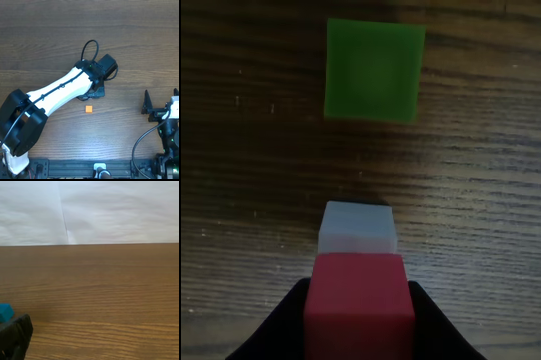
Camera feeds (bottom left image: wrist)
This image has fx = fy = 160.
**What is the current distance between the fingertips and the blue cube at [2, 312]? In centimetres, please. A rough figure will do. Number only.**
31

